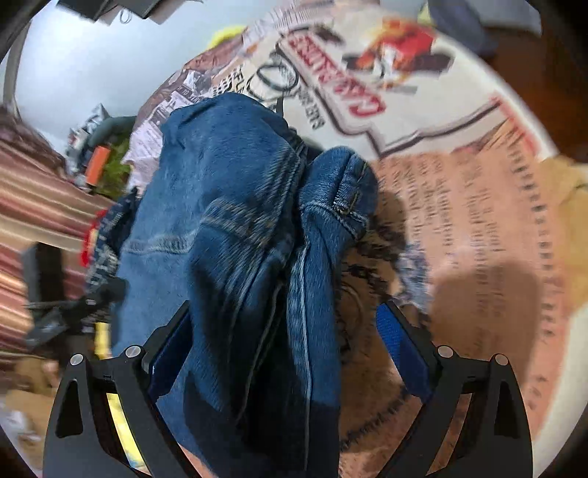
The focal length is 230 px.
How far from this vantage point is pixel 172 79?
0.429 metres

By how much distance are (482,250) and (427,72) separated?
19.2 centimetres

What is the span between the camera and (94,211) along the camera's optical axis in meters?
1.276

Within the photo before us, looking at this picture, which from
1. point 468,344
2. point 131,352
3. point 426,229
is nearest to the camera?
point 131,352

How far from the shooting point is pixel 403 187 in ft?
0.454

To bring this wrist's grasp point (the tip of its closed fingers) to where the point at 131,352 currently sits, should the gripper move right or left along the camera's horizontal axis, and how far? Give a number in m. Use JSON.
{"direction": "left", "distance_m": 0.059}

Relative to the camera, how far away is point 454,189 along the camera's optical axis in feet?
0.357

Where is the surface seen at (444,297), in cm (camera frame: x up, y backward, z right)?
(-3.2, -10.9, 9.3)

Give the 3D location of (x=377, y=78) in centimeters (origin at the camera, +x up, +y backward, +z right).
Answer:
(17.2, -17.6, 9.3)

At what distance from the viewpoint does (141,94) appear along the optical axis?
1097mm

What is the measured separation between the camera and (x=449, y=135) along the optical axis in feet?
0.391

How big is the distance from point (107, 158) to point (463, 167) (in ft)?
5.664

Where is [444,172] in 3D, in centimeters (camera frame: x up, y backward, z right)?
(4.6, -11.5, 10.0)

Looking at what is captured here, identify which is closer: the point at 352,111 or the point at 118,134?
the point at 352,111

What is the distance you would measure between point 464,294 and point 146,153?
614mm

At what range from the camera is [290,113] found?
0.196 metres

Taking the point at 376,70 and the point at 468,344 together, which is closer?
the point at 468,344

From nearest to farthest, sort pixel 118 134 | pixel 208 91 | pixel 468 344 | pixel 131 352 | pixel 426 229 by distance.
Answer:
pixel 131 352 → pixel 468 344 → pixel 426 229 → pixel 208 91 → pixel 118 134

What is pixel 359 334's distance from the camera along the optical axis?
137mm

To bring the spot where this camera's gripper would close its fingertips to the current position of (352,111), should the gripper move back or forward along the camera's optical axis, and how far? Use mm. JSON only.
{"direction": "forward", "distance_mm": 37}

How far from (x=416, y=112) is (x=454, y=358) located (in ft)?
0.594

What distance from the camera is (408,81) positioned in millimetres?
160

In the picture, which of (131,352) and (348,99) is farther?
(348,99)

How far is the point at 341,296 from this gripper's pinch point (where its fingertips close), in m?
0.043

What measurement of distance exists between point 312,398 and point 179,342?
0.064 m

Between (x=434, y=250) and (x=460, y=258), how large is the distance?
1.8 centimetres

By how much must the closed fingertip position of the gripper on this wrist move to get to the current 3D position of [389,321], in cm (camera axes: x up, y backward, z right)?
(0.1, 3.5, 4.6)
